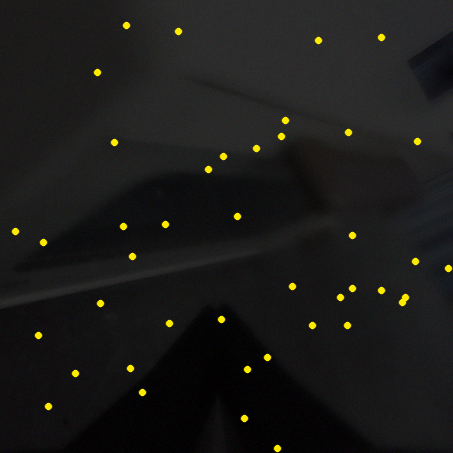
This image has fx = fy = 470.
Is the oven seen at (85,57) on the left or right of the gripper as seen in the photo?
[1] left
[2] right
[1]
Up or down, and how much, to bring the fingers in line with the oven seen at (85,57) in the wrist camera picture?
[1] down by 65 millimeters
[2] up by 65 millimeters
[2]
